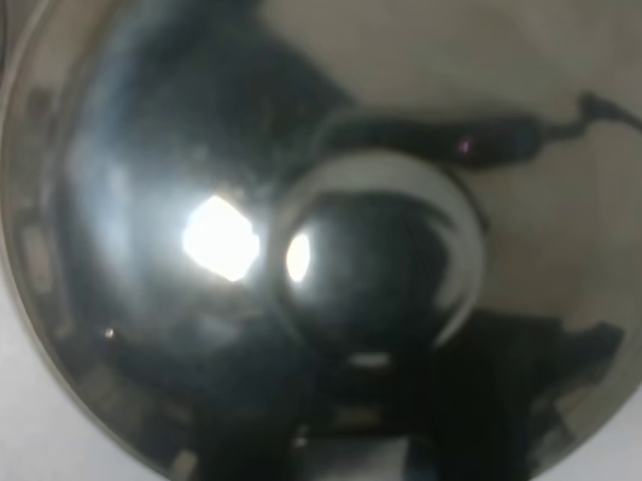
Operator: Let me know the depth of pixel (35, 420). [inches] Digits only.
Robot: 7.6
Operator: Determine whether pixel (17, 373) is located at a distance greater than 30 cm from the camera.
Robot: No.
